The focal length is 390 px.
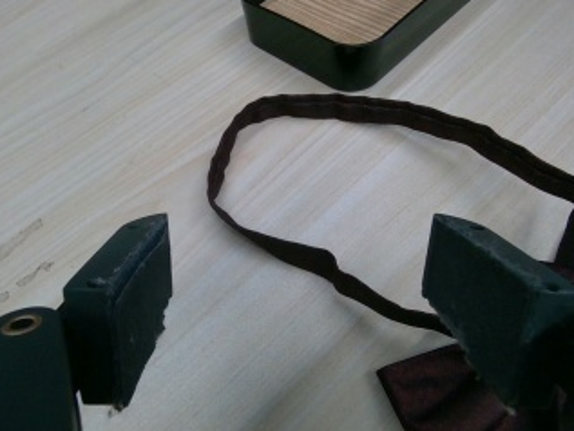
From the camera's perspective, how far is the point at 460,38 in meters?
0.238

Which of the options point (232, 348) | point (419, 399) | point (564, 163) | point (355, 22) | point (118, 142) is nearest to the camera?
point (419, 399)

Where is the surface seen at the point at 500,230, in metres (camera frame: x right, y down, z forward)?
(0.092, 0.007, 0.174)

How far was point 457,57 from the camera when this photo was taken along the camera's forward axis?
230 mm

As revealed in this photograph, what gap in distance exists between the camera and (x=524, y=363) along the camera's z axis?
0.073m

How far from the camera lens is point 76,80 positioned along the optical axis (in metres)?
0.246

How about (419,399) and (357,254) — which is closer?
(419,399)

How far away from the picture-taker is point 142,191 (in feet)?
0.651

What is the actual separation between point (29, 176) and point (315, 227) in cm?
16.0

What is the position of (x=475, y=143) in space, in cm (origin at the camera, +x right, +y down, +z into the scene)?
(8.5, -3.3, 18.3)

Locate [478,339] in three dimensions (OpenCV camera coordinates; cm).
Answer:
(4.0, 2.6, 8.4)

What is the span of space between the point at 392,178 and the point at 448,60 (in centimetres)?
9.0

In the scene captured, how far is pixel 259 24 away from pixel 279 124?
6.6 cm

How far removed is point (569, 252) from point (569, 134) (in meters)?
0.087

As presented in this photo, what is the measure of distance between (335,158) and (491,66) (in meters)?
0.107

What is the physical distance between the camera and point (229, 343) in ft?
0.518

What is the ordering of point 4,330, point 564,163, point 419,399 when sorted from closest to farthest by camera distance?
point 4,330, point 419,399, point 564,163

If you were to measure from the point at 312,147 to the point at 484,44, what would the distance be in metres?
0.124

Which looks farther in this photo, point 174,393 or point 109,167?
point 109,167

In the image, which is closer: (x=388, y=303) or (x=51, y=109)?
(x=388, y=303)

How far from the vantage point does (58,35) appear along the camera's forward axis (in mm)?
274

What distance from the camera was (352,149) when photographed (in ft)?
0.663

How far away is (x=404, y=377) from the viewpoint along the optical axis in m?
0.141
